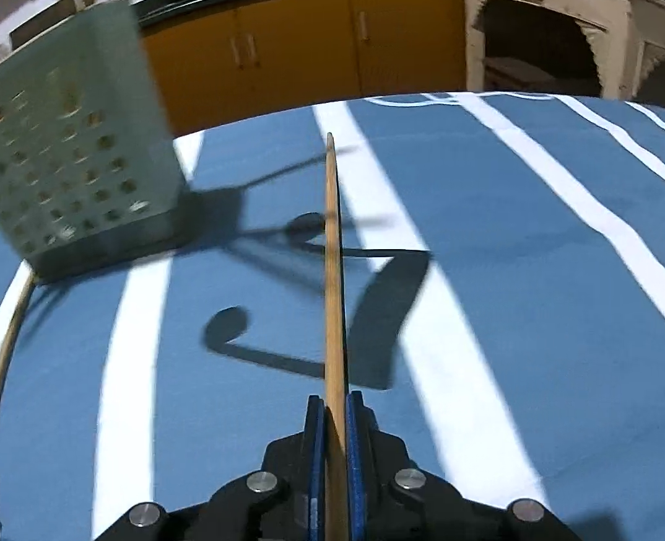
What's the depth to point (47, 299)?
20.1 centimeters

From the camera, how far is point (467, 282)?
16.6 centimeters

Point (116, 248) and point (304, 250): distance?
11.9 centimeters

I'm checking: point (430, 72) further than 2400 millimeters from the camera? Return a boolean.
false

